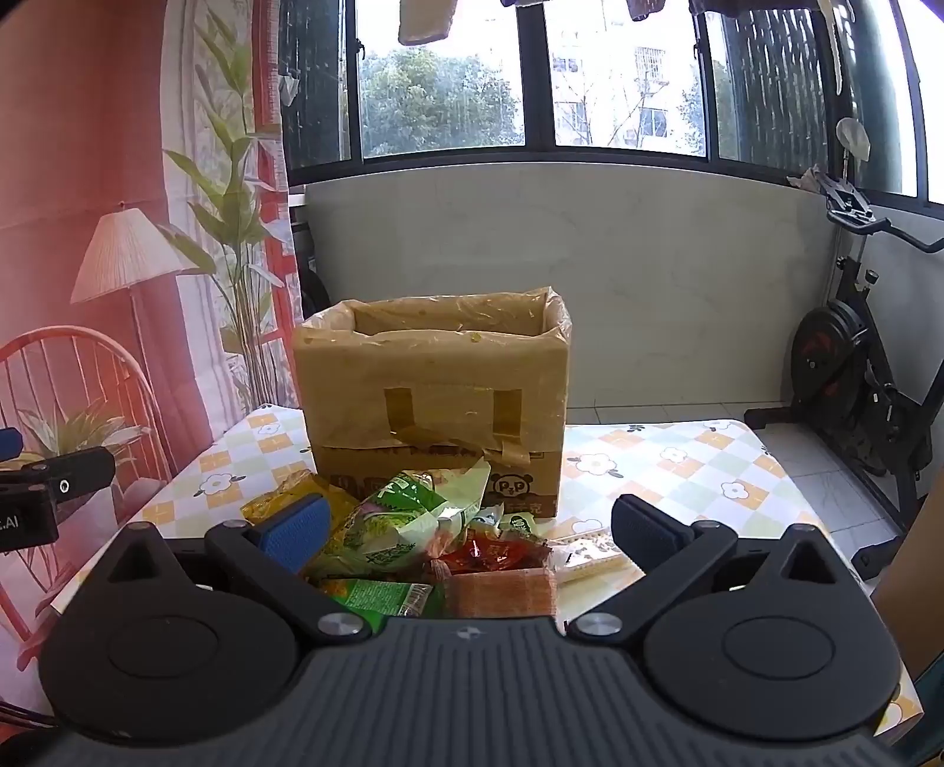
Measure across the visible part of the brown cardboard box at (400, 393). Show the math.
Real size ≈ 29.0 cm
Opposite edges: (299, 387), (565, 403)
Apparent size = √((565 − 299)² + (403 − 387)²) = 266 px
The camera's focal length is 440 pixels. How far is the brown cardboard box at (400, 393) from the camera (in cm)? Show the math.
Depth = focal length × real size / apparent size = 440 × 29.0 / 266 = 48.0 cm
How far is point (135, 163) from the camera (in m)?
0.47
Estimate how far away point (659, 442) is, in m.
0.64
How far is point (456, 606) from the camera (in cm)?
32.1
